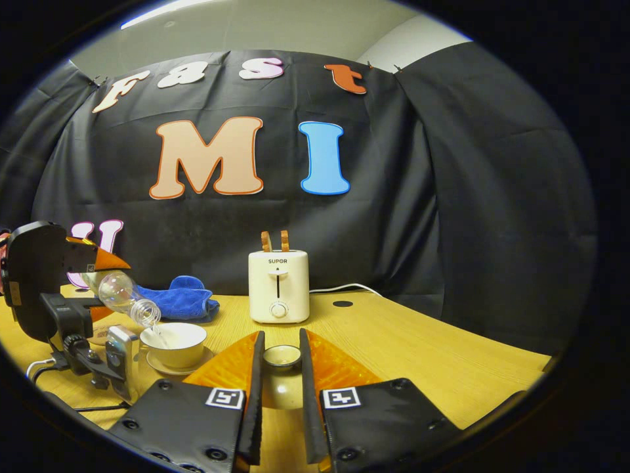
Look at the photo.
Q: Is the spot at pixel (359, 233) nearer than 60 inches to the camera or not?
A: Yes.
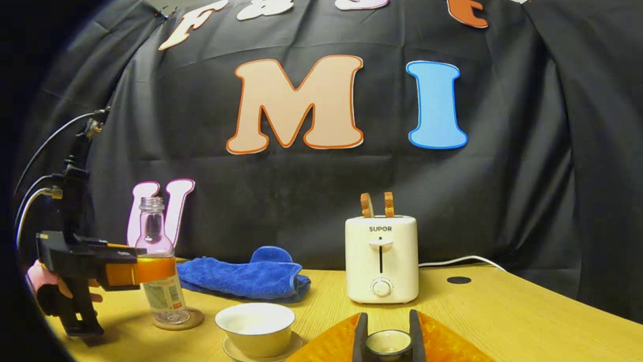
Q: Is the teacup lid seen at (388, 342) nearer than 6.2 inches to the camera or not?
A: Yes.
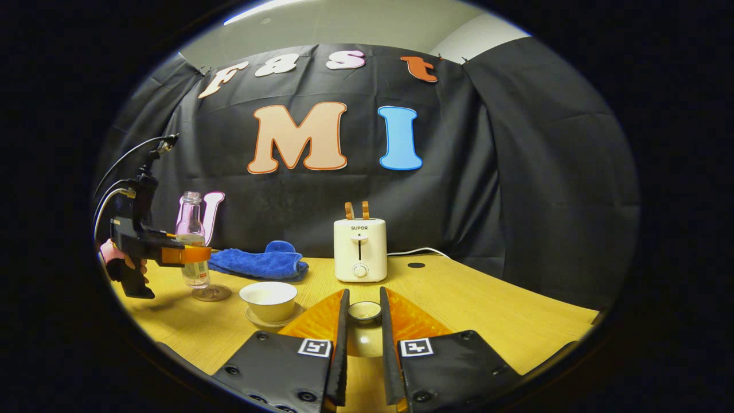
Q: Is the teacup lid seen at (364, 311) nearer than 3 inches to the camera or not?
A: No.
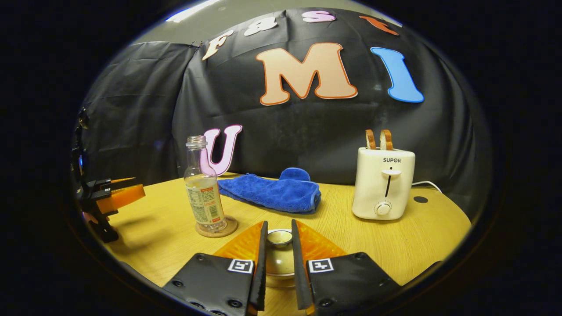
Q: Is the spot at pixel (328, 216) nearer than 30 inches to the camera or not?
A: Yes.
